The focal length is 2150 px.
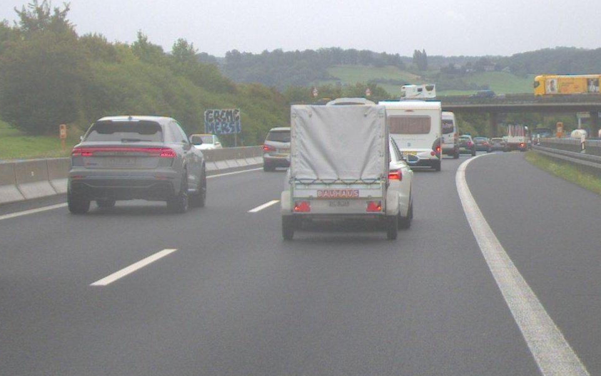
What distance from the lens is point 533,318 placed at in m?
16.8

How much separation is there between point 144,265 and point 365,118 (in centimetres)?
534

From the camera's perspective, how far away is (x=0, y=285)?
66.4ft

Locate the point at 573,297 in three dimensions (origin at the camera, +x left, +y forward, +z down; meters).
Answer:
(-2.42, 19.00, 0.97)

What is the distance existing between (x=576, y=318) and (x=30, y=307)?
4.50 meters

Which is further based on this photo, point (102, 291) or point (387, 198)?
point (387, 198)

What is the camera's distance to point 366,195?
27530mm

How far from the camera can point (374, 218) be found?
28.5 metres

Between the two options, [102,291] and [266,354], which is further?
[102,291]

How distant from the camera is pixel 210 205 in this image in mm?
40071

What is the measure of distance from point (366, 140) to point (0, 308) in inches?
406

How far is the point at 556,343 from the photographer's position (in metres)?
15.0

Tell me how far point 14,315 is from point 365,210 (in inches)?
428

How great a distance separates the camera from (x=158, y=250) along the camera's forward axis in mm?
25730

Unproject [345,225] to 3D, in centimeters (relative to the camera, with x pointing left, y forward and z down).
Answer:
(-58, 2742, 47)

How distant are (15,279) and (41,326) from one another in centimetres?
462

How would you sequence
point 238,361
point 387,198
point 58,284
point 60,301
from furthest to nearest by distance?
point 387,198 → point 58,284 → point 60,301 → point 238,361

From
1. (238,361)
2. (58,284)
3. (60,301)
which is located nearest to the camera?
(238,361)

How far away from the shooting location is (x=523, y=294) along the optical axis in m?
19.4

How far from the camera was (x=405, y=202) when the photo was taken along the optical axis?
99.3 feet

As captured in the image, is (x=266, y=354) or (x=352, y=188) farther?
(x=352, y=188)

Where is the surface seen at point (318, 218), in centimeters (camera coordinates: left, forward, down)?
(-24, 2828, 39)

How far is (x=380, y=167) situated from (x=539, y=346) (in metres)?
12.9
